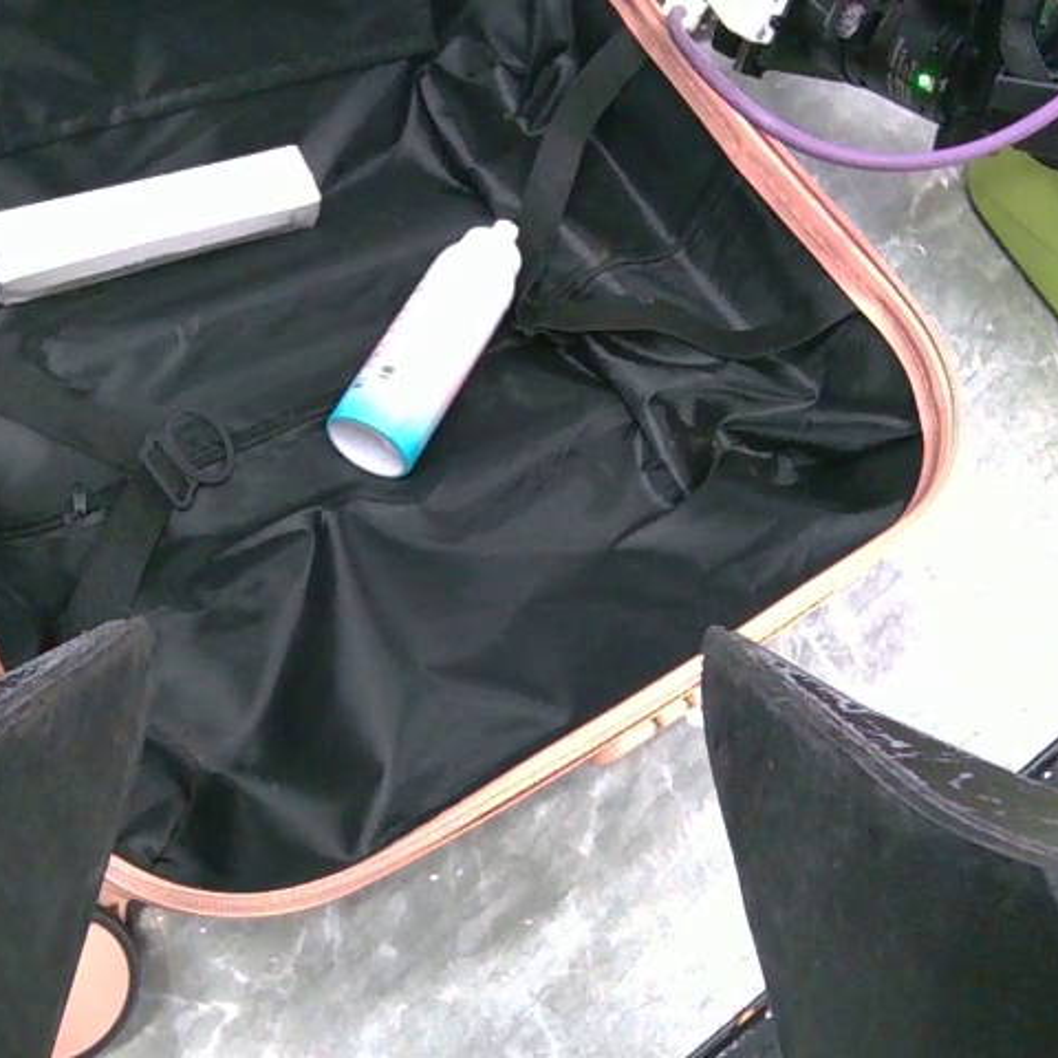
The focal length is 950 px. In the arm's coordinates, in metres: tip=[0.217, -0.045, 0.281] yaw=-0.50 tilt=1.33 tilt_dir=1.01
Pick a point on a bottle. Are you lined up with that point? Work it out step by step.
Bottle: at (389, 413)
Where the gripper would land if it went straight down: (314, 832)
Gap right in the image ~ 0.021 m
Gap up in the image ~ 0.186 m
Image right, in the arm's axes = (cos(yaw), sin(yaw)) = (cos(-0.50), sin(-0.50)) = (0.878, -0.479)
Image up, in the arm's axes = (-sin(yaw), cos(yaw)) = (0.479, 0.878)
Move = gap right * image right + gap up * image up = 0.021 * (0.878, -0.479) + 0.186 * (0.479, 0.878) = (0.108, 0.153) m
Target = tip + move = (0.217, -0.045) + (0.108, 0.153) = (0.325, 0.108) m
Length of the move = sqrt(0.108**2 + 0.153**2) = 0.187 m
Lined up (within 0.02 m)? 0.187 >= 0.02, so no
